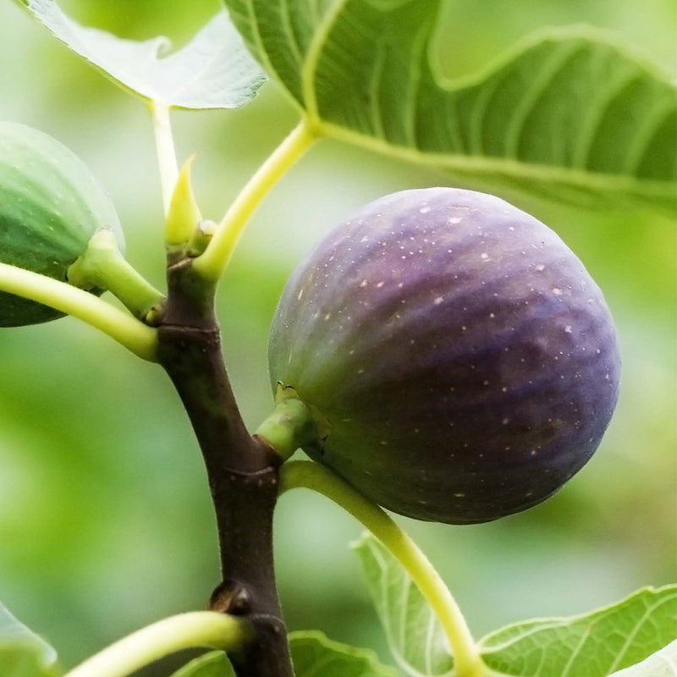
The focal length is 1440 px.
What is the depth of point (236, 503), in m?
0.200
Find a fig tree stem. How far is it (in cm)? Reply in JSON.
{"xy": [251, 200], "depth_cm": 19.4}
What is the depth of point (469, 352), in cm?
19.3
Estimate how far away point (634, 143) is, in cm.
16.5
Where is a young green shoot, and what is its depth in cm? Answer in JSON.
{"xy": [182, 211], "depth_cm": 19.9}
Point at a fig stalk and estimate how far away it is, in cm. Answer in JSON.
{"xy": [114, 276], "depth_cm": 20.6}
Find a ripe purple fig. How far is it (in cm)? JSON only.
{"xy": [449, 355], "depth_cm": 19.4}
